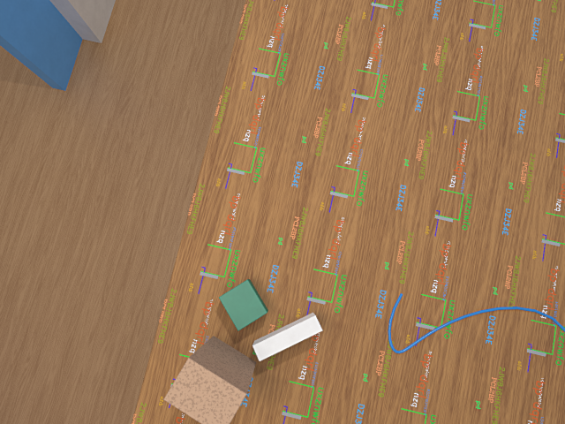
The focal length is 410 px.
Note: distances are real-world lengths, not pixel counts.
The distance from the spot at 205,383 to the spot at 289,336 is 16.5 cm.
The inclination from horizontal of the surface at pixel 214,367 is 90 deg.
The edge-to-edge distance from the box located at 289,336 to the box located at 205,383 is 1.3 cm.
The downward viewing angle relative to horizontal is 81 deg.
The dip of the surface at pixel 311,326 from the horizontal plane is 0 deg.
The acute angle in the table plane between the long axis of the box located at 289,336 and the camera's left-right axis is 25 deg.
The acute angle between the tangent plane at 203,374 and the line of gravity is 89 deg.
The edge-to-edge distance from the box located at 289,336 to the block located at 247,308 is 2.9 cm.
